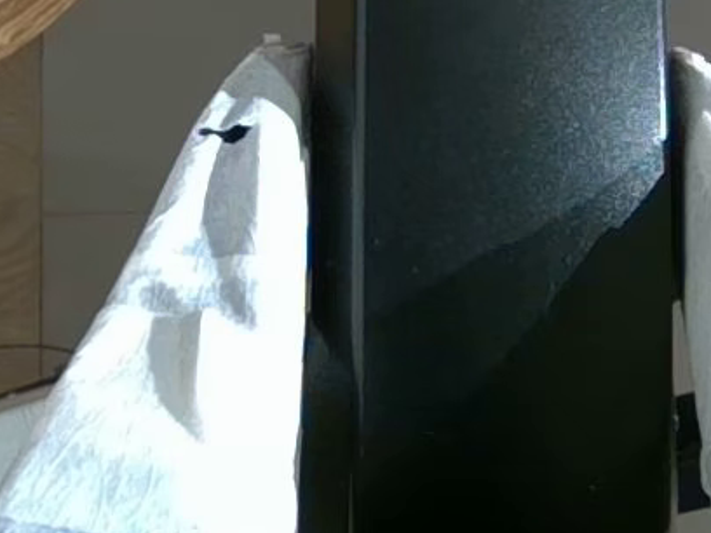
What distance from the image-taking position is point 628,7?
0.10 m

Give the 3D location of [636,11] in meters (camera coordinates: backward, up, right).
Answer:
(-0.101, 0.023, 0.026)

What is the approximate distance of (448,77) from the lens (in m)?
0.10

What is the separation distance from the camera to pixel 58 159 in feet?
4.37

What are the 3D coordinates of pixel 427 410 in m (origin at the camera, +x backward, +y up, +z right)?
(-0.098, -0.012, 0.006)

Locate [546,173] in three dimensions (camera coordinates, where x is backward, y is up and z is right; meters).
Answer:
(-0.100, 0.008, 0.017)

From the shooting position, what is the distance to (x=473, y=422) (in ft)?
0.32

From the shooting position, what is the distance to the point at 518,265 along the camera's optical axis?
0.10 m

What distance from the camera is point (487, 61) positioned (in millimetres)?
100

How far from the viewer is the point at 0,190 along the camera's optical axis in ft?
4.25

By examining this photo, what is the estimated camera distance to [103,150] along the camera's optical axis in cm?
130.2

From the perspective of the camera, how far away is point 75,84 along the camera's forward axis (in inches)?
51.78
